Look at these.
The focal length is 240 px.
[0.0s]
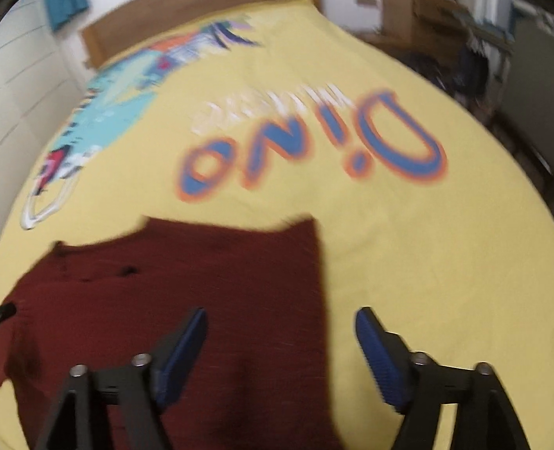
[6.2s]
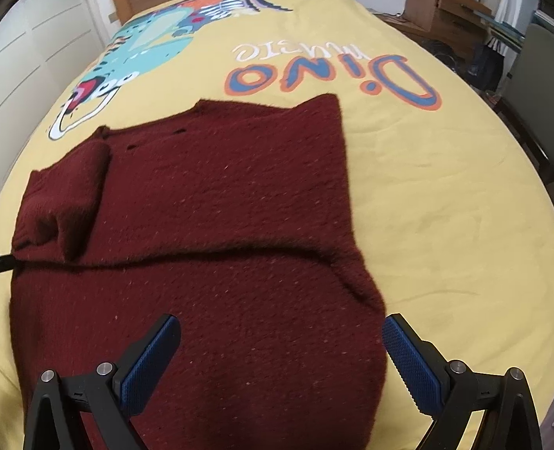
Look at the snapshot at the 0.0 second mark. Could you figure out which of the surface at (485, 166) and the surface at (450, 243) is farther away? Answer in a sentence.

Of the pair the surface at (485, 166) and the surface at (450, 243), the one farther out is the surface at (485, 166).

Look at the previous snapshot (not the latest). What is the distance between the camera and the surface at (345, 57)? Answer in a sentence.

The surface at (345, 57) has a depth from the camera of 21.1 inches.

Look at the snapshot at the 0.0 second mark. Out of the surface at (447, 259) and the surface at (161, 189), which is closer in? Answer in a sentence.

Between the surface at (447, 259) and the surface at (161, 189), the one more in the foreground is the surface at (447, 259).

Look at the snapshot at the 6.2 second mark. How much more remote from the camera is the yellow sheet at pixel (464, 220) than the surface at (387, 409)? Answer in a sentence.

Seen from the camera, the yellow sheet at pixel (464, 220) lies further off than the surface at (387, 409) by about 2.6 inches.

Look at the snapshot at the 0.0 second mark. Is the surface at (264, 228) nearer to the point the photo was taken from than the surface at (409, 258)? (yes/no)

No

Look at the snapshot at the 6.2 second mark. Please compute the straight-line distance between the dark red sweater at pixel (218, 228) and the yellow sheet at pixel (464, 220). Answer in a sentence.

The yellow sheet at pixel (464, 220) lies at a distance from the dark red sweater at pixel (218, 228) of about 9.6 inches.

